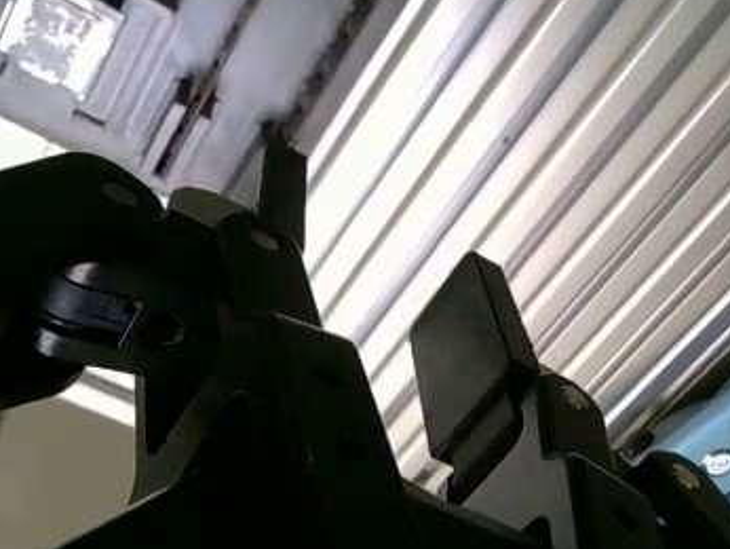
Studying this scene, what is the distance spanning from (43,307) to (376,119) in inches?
10.10

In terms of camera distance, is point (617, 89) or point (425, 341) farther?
point (617, 89)

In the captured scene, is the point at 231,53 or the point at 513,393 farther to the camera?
the point at 231,53

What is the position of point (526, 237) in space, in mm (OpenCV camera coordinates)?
(71, -16, 373)

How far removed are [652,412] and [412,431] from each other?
12.4 centimetres

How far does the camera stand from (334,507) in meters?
0.070

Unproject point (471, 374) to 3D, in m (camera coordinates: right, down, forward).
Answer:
(0.017, 0.016, 0.133)

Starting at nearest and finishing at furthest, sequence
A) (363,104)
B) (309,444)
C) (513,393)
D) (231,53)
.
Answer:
1. (309,444)
2. (513,393)
3. (231,53)
4. (363,104)

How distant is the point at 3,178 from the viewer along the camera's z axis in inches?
3.85

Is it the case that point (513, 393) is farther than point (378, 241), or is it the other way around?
point (378, 241)

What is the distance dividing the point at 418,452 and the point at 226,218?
1.104ft

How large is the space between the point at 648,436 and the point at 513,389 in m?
0.325

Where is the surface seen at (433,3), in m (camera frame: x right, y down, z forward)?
(0.026, -0.102, 0.315)

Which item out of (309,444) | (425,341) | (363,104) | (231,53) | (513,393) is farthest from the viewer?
(363,104)

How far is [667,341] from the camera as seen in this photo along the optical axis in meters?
0.408

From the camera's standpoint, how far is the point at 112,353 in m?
0.100

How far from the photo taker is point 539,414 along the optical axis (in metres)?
0.114

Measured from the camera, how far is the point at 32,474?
43.6 cm

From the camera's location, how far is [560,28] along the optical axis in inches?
12.79

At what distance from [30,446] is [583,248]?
0.294 m

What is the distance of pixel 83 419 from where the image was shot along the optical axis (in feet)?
1.365

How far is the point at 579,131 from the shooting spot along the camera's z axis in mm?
348
